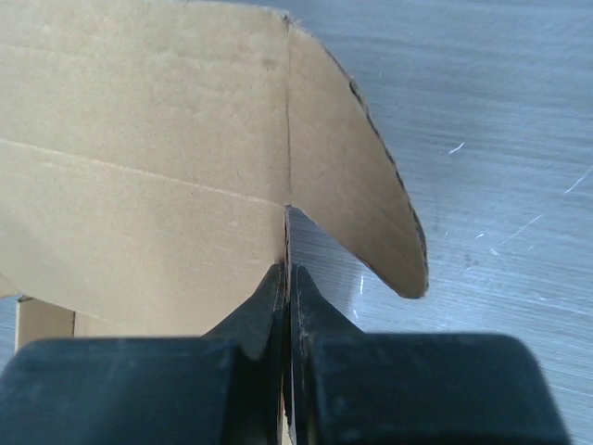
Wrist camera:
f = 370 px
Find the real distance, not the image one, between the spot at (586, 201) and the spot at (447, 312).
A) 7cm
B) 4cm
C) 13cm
C
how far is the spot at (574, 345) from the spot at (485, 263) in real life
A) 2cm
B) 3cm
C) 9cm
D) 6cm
C
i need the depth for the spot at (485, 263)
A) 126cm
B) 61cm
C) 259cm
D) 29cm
D
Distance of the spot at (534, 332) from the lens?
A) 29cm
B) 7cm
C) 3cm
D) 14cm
A
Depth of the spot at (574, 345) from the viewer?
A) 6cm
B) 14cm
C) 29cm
C
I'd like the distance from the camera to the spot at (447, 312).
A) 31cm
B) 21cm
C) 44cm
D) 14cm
A
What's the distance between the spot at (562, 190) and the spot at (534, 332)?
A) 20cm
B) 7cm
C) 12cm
C
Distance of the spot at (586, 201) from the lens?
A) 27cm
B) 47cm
A
